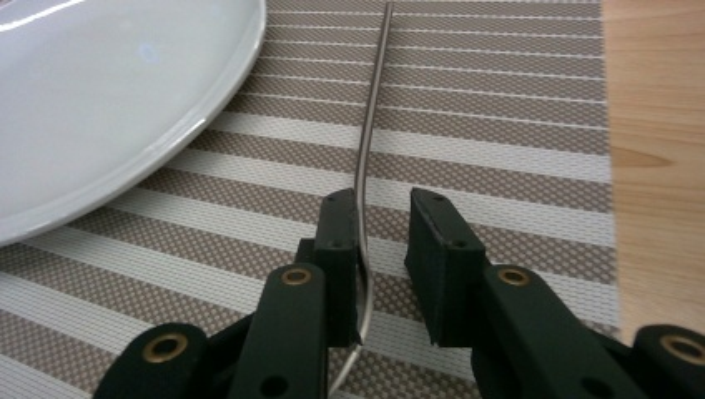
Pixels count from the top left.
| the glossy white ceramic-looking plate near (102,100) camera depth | 18 cm |
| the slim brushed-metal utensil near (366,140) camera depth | 14 cm |
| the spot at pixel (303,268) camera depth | 7 cm |
